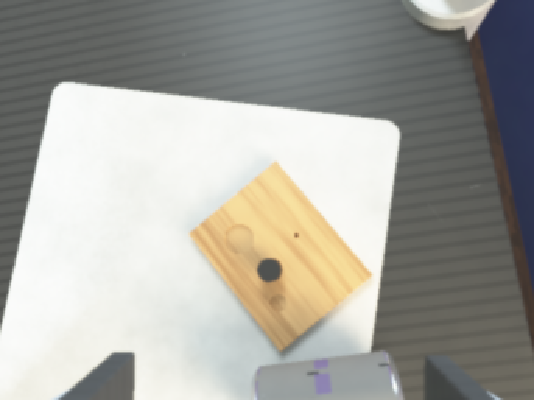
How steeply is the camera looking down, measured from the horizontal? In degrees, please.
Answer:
79
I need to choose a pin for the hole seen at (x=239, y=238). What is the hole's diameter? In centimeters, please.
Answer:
3
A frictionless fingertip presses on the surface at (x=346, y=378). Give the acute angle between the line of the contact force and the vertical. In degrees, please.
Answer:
47
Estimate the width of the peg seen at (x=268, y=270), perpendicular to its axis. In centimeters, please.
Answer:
2
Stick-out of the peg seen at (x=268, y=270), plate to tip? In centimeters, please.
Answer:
2
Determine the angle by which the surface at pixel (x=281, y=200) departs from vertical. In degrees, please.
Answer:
90
